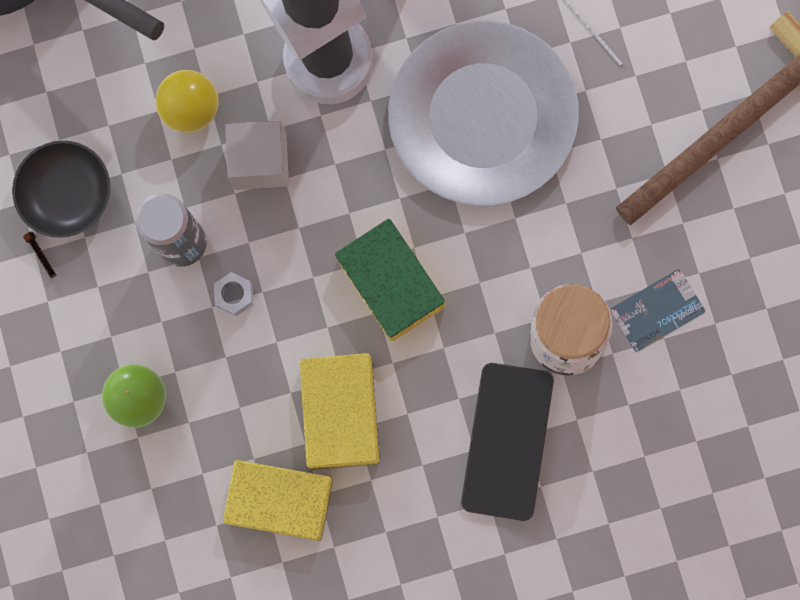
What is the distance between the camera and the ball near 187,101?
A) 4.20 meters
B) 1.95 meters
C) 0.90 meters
B
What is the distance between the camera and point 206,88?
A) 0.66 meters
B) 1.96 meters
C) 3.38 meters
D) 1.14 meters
B
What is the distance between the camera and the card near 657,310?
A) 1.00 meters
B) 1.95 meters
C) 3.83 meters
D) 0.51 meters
B
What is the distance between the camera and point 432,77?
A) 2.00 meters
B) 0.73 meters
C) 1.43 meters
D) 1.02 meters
A
